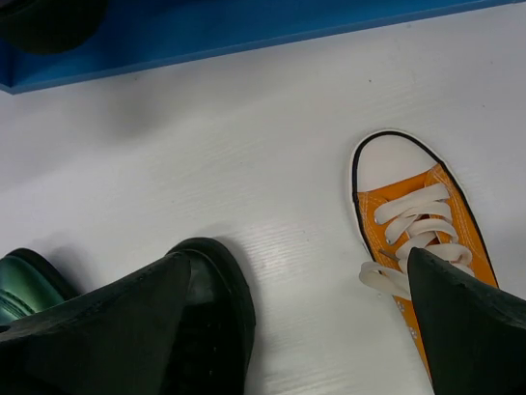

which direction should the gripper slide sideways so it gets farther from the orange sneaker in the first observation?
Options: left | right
left
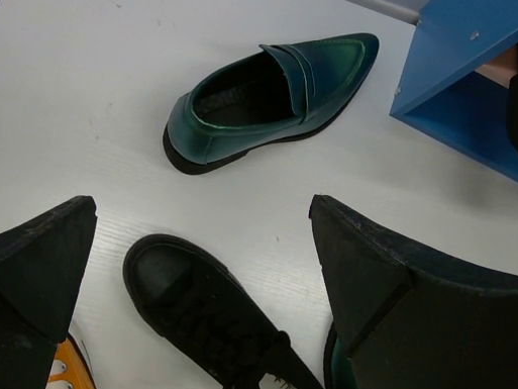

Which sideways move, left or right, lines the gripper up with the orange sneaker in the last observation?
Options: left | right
left
